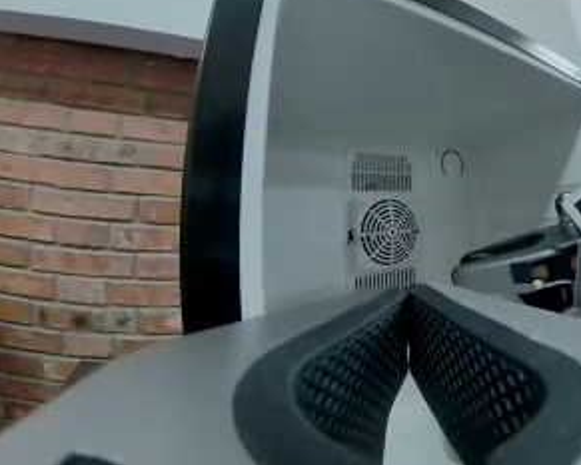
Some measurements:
So how far away from us is the point at x=416, y=262 in this picture?
A. 75.1 centimeters B. 38.7 centimeters
B. 38.7 centimeters
How long would a straight line from the point at x=336, y=70 to the point at x=564, y=302 be?
A. 29.7 centimeters B. 53.8 centimeters
A. 29.7 centimeters
How far from the camera would you say the point at x=336, y=70 is?
A. 12.8 centimeters B. 21.2 centimeters
B. 21.2 centimeters
For this image, is the camera closer to the point at x=466, y=210 or not, when compared with the point at x=342, y=34?
A. No B. Yes
A. No
Of the point at x=248, y=70 and the point at x=564, y=302, which sits deeper in the scene?
A. the point at x=564, y=302 B. the point at x=248, y=70
A. the point at x=564, y=302
From where this photo was taken, how far away is the point at x=328, y=72?
A. 42.4 centimeters B. 21.4 centimeters
B. 21.4 centimeters
